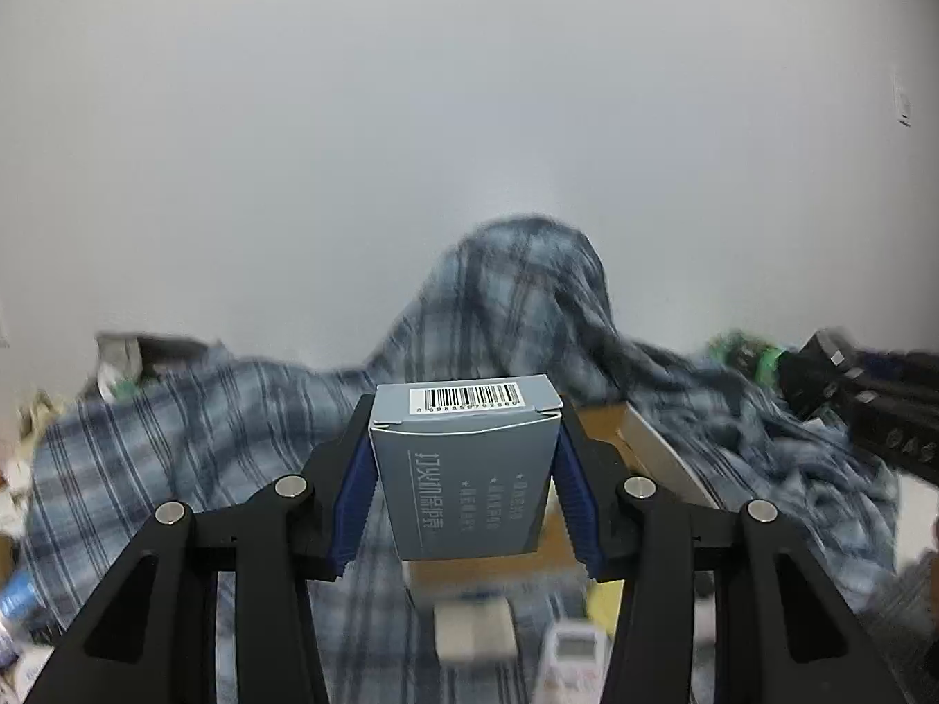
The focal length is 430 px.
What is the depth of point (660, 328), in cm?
60.1
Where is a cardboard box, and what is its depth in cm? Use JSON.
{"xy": [482, 578], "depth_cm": 23.6}
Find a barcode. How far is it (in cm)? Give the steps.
Pixel: (436, 400)
Opposite edges: (410, 402), (520, 393)
Size in pixels = √((520 − 410)² + (402 − 393)²) = 110 px
True size ≈ 2.9 cm
Distance = focal length × true size / size in pixels = 430 × 2.9 / 110 = 11.3 cm
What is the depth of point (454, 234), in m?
0.524
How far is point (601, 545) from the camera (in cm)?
6.4
